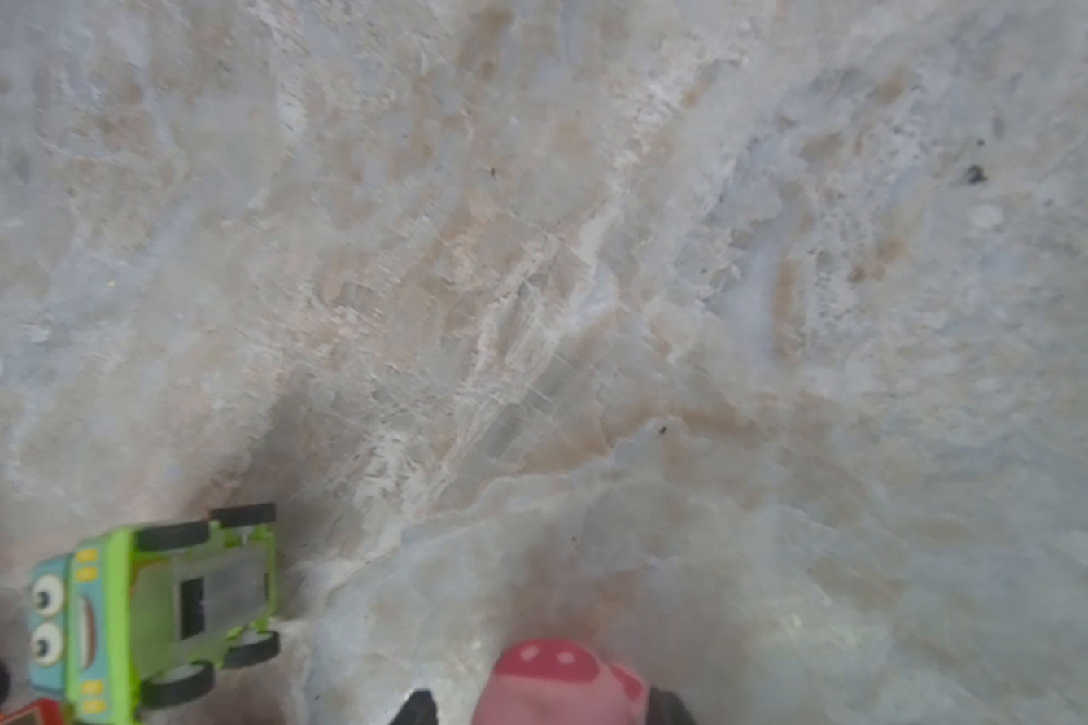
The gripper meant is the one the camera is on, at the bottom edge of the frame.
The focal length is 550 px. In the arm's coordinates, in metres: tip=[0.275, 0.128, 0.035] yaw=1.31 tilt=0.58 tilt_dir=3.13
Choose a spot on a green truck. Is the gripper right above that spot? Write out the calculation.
Green truck: at (157, 606)
Spot straight below the gripper: (534, 721)
Gap right in the picture ≈ -0.061 m
Gap up in the picture ≈ 0.020 m
Picture right, in the arm's axes = (cos(yaw), sin(yaw)) = (cos(1.31), sin(1.31)) = (0.258, 0.966)
Picture up, in the arm's axes = (-sin(yaw), cos(yaw)) = (-0.966, 0.258)
Move = gap right × picture right + gap up × picture up = -0.061 × (0.258, 0.966) + 0.020 × (-0.966, 0.258) = (-0.035, -0.054) m
Goal = tip + move = (0.275, 0.128) + (-0.035, -0.054) = (0.240, 0.074) m
Length of the move = √((-0.035)² + (-0.054)²) = 0.064 m
Lined up (within 0.02 m)? 0.064 ≥ 0.02, so no
